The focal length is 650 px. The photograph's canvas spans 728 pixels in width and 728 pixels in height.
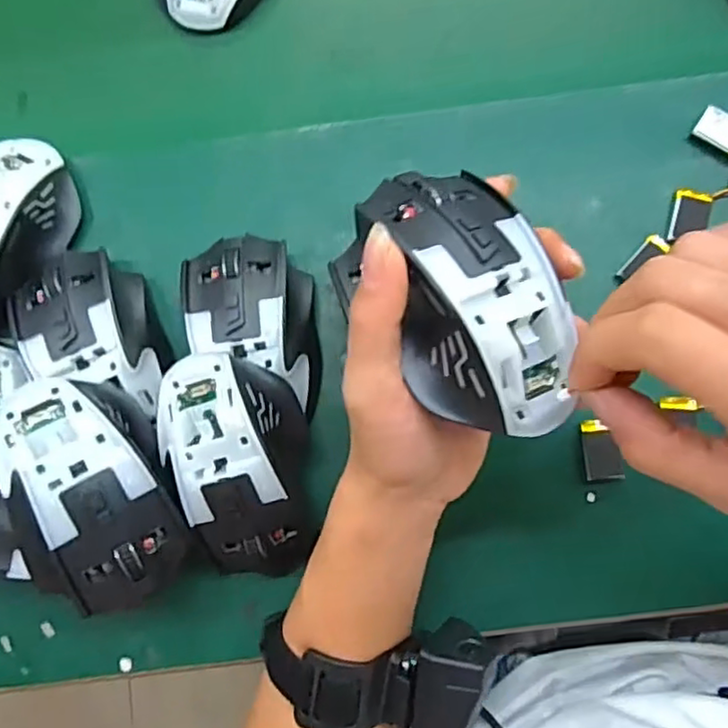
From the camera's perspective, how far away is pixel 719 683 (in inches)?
15.53

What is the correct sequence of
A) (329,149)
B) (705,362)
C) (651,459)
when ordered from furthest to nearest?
(329,149) → (651,459) → (705,362)

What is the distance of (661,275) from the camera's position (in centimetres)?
19.4

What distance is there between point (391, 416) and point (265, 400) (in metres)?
0.10

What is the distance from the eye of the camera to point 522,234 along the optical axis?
0.25 meters

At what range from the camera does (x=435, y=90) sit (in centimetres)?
40.0

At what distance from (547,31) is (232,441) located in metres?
0.32

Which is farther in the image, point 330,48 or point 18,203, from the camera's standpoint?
point 330,48

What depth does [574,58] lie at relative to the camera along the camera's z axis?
0.40 metres

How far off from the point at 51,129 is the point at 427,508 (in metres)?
0.33

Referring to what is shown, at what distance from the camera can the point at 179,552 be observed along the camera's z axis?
336 mm

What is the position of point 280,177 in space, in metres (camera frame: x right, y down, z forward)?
(-0.050, -0.113, 0.395)

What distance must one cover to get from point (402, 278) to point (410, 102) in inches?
8.33

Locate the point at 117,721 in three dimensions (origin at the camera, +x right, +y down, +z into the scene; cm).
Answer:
(-41.3, 59.9, 111.3)

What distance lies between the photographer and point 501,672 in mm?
416

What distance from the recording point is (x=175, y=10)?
1.336 ft

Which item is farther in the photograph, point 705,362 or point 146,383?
point 146,383

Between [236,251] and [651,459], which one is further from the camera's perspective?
[236,251]

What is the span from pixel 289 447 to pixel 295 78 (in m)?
0.23

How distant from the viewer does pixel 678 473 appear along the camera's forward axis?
0.21 m

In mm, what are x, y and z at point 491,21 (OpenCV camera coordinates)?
(80, -217, 408)

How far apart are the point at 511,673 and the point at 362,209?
31.2cm

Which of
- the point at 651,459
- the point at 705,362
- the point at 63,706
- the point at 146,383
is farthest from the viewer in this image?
the point at 63,706
